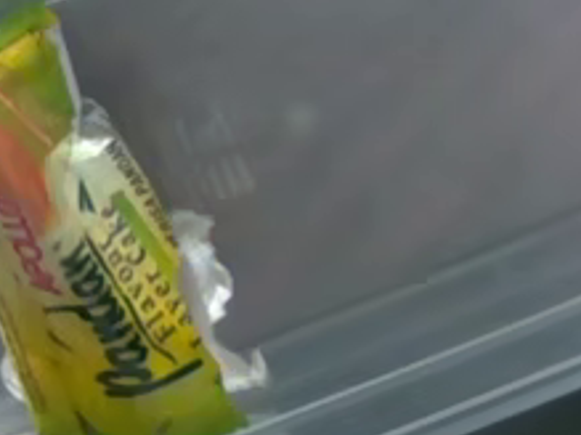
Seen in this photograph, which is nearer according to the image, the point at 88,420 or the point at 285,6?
the point at 88,420

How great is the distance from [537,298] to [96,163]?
0.14 meters

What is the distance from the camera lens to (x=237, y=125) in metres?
0.26

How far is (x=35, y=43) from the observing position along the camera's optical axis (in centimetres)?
19.9

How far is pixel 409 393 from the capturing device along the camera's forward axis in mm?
253

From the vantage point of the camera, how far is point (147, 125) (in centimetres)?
24.8

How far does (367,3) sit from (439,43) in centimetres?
2.4

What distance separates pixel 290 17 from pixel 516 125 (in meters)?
0.07

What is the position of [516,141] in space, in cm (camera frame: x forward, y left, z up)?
(27.5, -6.3, 2.2)

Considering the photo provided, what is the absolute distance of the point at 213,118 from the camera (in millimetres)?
253

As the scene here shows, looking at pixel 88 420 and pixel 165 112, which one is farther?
pixel 165 112

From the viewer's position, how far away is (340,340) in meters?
0.26

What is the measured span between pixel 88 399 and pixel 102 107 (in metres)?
0.10

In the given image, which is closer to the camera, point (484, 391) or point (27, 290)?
point (27, 290)

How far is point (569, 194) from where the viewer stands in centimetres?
27.8

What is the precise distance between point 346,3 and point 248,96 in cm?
4.0

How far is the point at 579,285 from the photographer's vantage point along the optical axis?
0.906 ft

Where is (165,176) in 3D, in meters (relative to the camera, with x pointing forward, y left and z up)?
(0.249, 0.036, 0.012)

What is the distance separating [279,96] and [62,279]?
101 mm

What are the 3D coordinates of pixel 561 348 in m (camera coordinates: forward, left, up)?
(0.264, -0.073, -0.037)

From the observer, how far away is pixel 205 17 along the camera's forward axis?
0.834ft
